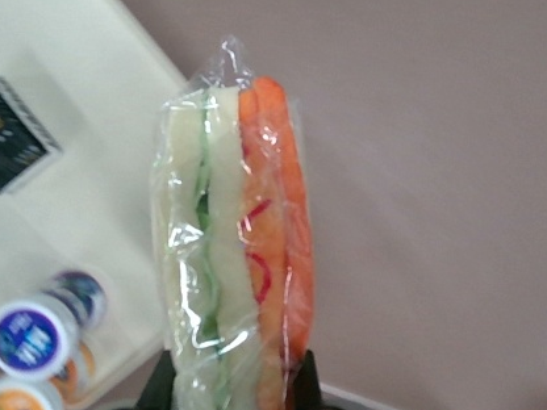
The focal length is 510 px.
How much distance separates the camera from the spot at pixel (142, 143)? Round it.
16 inches
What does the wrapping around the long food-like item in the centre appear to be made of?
The wrapping appears to be made of clear, thin plastic.
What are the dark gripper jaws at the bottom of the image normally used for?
Grasping and holding objects
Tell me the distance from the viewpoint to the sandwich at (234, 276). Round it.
6 inches
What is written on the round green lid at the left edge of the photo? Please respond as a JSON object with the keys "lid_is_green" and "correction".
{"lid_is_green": false, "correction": "No round green lid is visible at the left edge; the clearly visible round top there is blue and purple with a white rim."}
